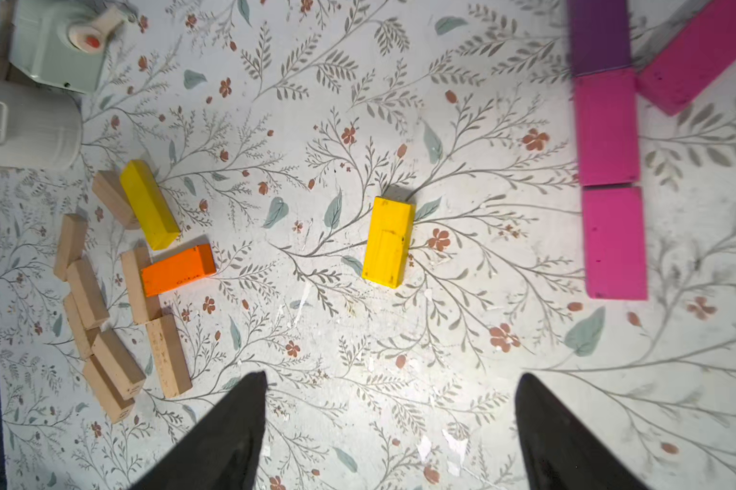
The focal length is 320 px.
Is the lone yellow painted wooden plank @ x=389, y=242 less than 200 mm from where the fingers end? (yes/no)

yes

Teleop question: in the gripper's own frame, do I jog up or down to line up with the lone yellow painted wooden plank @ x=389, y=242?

down

